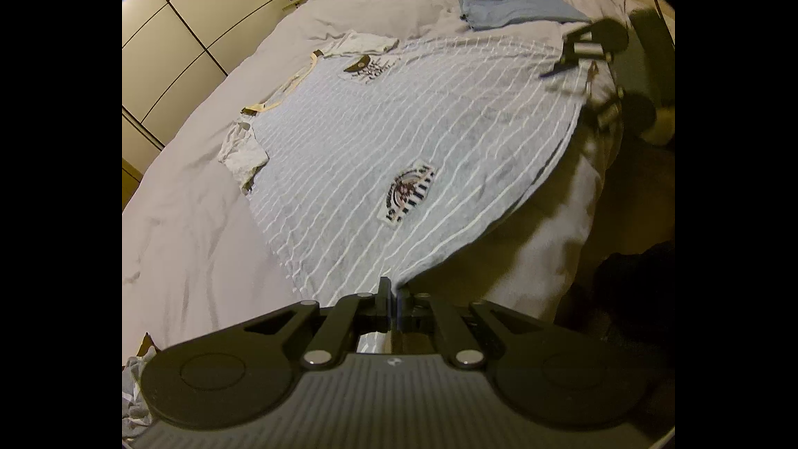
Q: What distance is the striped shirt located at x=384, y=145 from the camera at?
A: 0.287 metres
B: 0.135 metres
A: A: 0.287 metres
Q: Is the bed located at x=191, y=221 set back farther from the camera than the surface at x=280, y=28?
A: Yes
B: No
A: B: No
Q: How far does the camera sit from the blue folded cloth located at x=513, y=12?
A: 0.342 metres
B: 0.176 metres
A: A: 0.342 metres
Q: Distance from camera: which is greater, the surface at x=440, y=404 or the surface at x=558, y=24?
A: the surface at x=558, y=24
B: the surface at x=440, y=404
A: A: the surface at x=558, y=24
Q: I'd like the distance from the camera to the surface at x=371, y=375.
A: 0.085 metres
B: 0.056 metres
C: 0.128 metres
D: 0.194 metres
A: B: 0.056 metres
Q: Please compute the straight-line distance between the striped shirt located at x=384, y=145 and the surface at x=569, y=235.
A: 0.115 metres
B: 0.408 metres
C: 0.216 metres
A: C: 0.216 metres
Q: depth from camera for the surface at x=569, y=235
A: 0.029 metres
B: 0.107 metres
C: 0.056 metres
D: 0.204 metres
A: D: 0.204 metres
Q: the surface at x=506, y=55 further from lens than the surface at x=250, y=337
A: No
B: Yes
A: B: Yes
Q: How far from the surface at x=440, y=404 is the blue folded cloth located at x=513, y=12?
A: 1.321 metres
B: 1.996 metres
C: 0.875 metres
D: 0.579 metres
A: D: 0.579 metres
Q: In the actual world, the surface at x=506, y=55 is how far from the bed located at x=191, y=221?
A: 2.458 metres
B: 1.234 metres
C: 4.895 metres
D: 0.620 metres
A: D: 0.620 metres
